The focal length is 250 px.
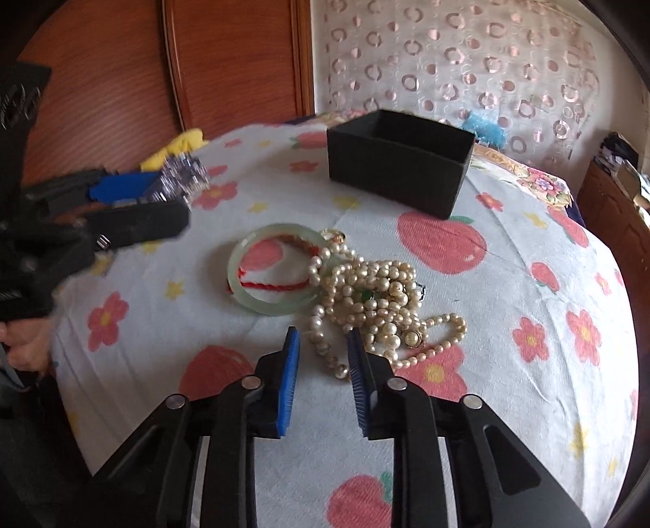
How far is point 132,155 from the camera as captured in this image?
59.5 centimetres

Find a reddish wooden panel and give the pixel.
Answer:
(228, 61)

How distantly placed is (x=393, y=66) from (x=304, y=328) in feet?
7.105

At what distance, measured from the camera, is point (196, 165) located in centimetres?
11.2

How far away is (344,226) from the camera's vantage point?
198 millimetres

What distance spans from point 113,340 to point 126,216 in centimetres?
12.5

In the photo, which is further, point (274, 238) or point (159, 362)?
point (274, 238)

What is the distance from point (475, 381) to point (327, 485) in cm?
9.5

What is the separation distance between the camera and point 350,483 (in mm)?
85

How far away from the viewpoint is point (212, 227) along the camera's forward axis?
0.678 feet

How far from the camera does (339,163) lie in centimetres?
22.6

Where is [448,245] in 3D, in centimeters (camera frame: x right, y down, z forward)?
(9.8, -2.3, 18.0)

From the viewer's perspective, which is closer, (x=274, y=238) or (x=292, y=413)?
(x=292, y=413)

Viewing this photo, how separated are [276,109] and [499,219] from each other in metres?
1.211

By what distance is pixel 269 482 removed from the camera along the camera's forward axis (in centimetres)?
8.6

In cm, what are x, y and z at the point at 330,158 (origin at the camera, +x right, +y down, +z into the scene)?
(0.6, -11.3, 22.7)

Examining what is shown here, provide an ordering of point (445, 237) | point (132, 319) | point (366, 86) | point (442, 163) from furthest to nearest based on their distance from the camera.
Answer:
point (366, 86) > point (445, 237) > point (442, 163) > point (132, 319)

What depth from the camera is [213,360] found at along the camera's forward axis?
0.420 ft
